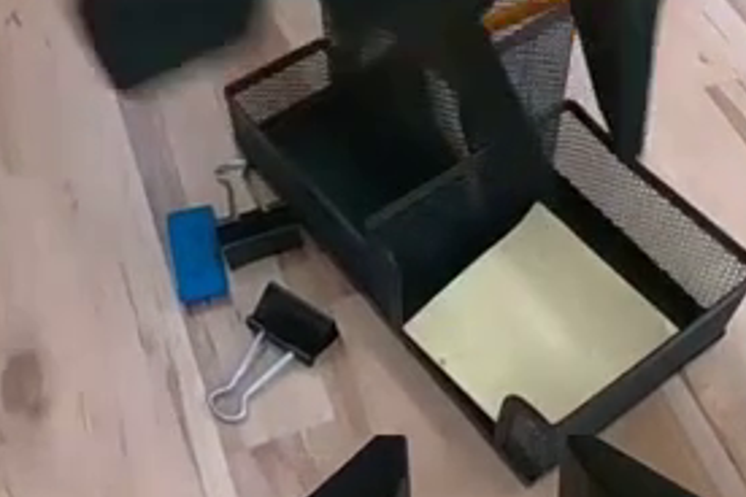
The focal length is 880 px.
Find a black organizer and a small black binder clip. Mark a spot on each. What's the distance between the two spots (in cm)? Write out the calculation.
Black organizer: at (406, 203), depth ~ 32.3 cm
Small black binder clip: at (293, 328), depth ~ 34.2 cm
Offset across the image ~ 6.4 cm
Depth offset = 34.2 - 32.3 = 1.9 cm
Distance = sqrt(offset across the image**2 + depth offset**2) = sqrt(6.4**2 + 1.9**2) = 6.7 cm
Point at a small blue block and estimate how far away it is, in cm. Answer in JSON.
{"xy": [195, 257], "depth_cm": 36.2}
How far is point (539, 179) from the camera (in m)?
0.370
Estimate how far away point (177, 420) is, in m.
0.332
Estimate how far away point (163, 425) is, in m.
0.331
